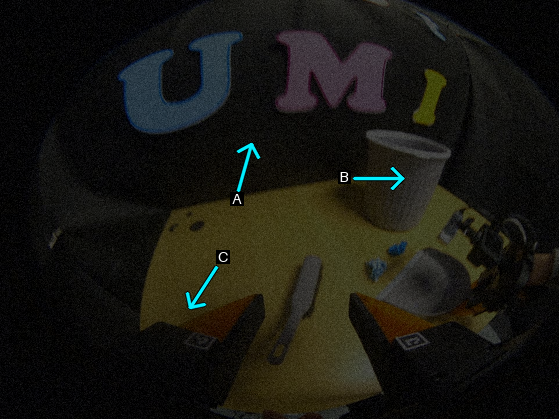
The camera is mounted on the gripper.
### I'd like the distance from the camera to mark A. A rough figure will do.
18 in

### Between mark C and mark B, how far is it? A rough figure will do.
22 in

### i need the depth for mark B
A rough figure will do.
13 in

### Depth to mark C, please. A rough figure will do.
12 in

